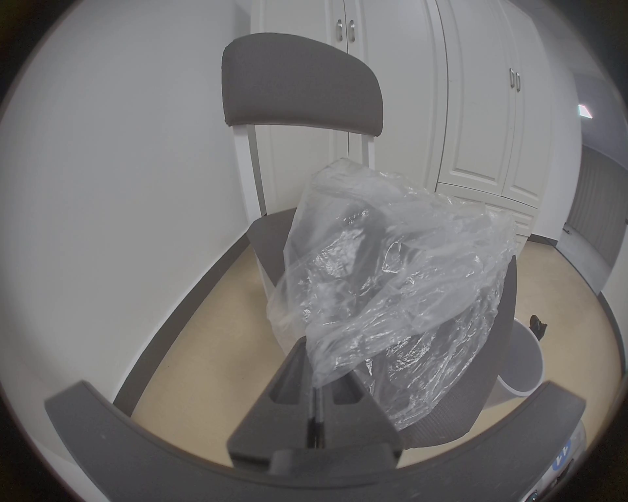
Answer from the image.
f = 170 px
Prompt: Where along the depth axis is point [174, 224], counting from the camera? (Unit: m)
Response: 0.519 metres

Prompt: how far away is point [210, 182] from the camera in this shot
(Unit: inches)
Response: 26.4 inches

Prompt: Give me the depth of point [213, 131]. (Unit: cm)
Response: 61.2 centimetres

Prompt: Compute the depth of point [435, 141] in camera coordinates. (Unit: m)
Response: 0.513 metres

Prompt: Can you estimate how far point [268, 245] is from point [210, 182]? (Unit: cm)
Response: 68.4 centimetres

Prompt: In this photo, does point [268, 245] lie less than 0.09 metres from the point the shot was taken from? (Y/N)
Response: N

